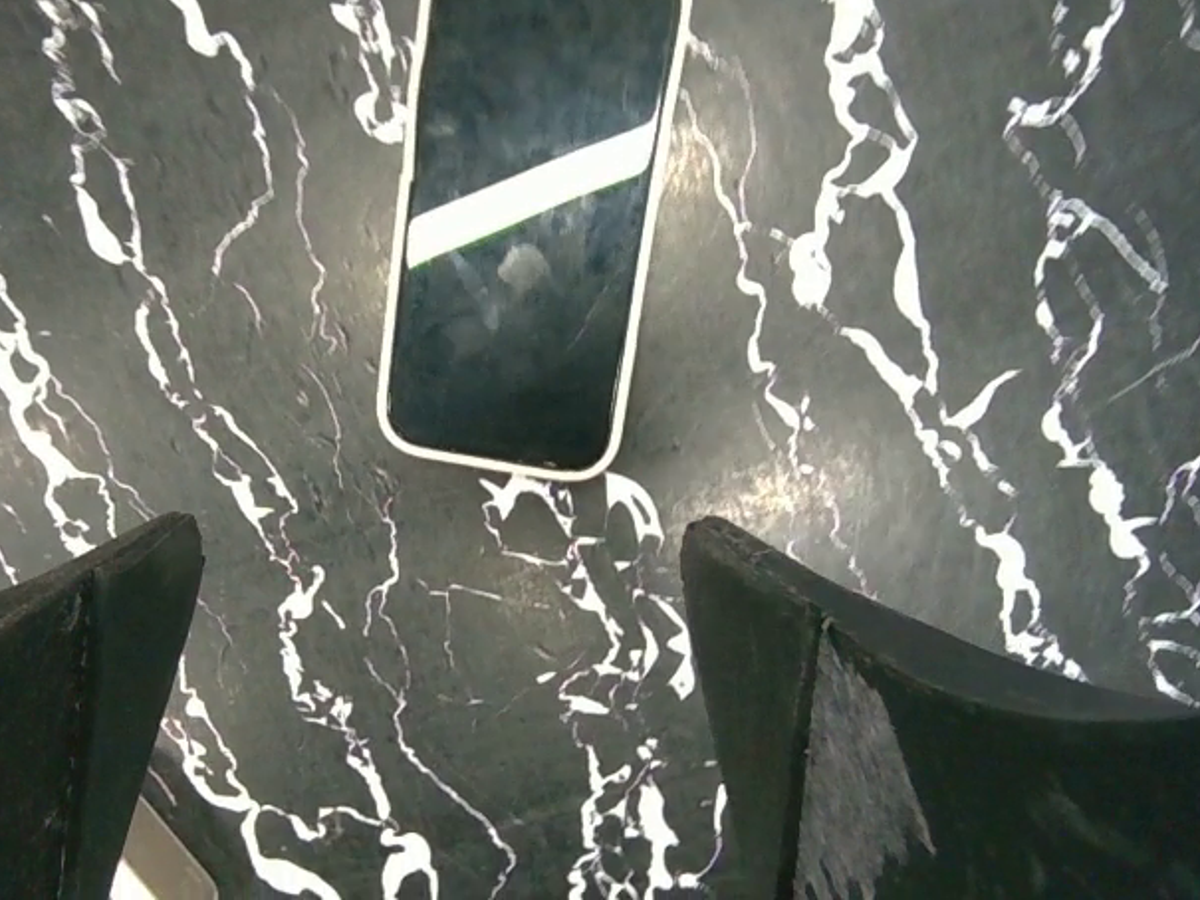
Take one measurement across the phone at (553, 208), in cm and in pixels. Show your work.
Real size ≈ 7.8 cm
Endpoints: (400, 190), (654, 221)
Size in the image = sqrt((654 - 400)^2 + (221 - 190)^2) = 256 px
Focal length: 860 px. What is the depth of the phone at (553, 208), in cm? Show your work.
Depth = focal length * real size / size in the image = 860 * 7.8 / 256 = 26.2 cm
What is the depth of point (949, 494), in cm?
26.1
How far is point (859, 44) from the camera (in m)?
0.245
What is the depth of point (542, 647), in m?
0.284
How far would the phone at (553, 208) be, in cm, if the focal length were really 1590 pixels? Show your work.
Depth = focal length * real size / size in the image = 1590 * 7.8 / 256 = 48.4 cm
